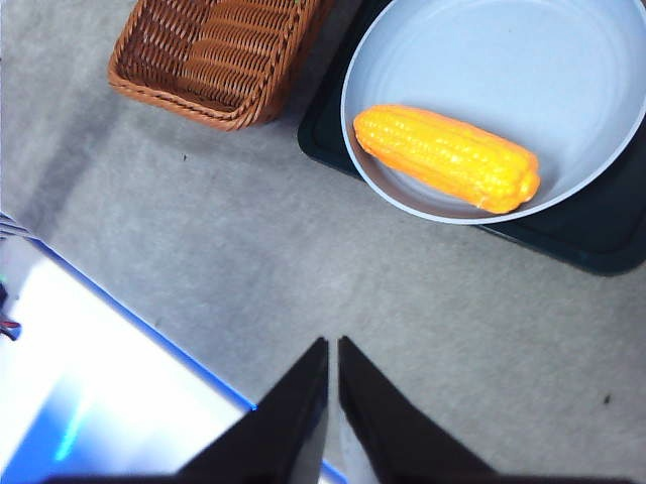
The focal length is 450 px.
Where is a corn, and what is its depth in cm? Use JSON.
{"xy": [446, 155], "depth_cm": 28.6}
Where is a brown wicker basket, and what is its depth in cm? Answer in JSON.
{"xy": [217, 51], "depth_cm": 44.7}
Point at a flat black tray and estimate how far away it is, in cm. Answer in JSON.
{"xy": [606, 227], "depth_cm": 27.9}
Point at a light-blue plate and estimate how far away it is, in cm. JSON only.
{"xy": [485, 51], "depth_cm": 33.5}
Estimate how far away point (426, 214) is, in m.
0.301
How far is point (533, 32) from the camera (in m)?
0.323
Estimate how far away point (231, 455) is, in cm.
7.0
